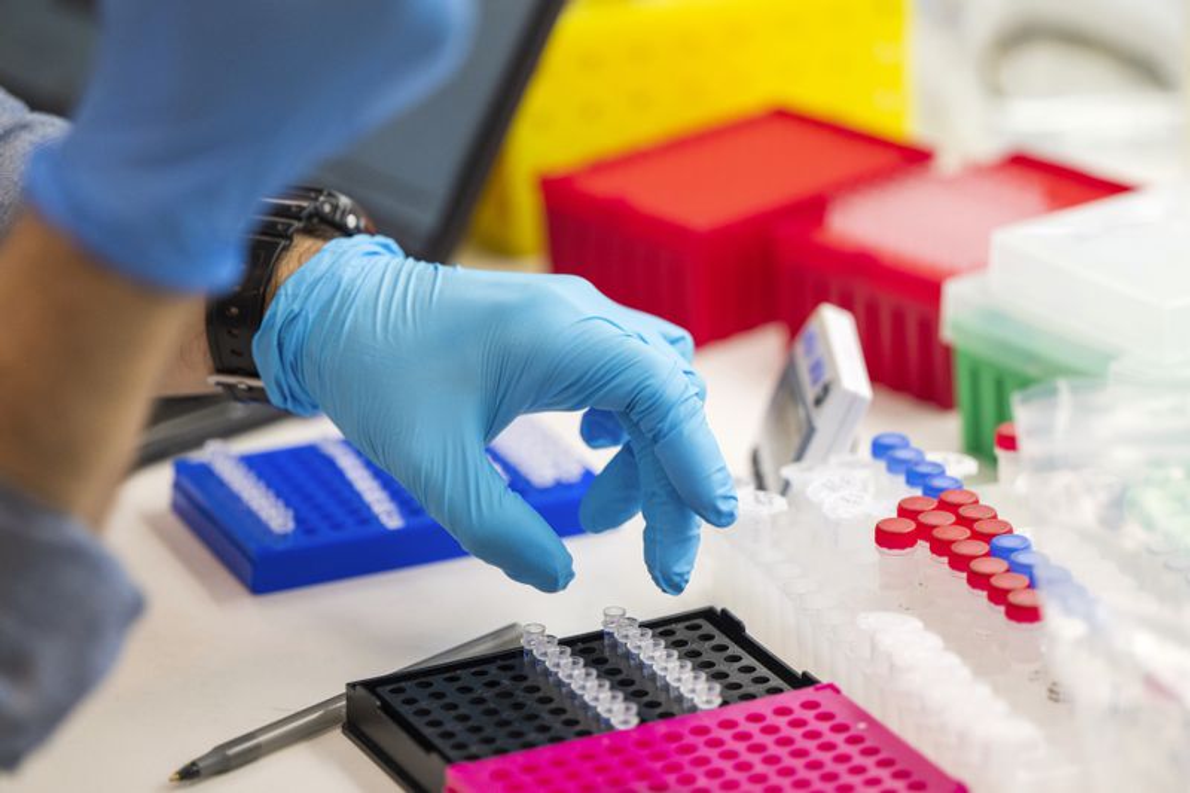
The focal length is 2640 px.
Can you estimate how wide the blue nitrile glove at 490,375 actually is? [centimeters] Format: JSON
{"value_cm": 8.4}
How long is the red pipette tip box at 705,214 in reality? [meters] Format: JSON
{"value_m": 0.163}
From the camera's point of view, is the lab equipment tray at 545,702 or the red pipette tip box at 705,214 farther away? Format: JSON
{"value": "red pipette tip box"}
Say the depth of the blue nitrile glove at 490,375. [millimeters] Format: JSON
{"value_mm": 826}
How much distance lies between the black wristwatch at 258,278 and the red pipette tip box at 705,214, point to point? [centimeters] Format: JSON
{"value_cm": 27.4}
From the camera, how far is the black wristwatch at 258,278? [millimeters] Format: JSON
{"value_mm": 867}
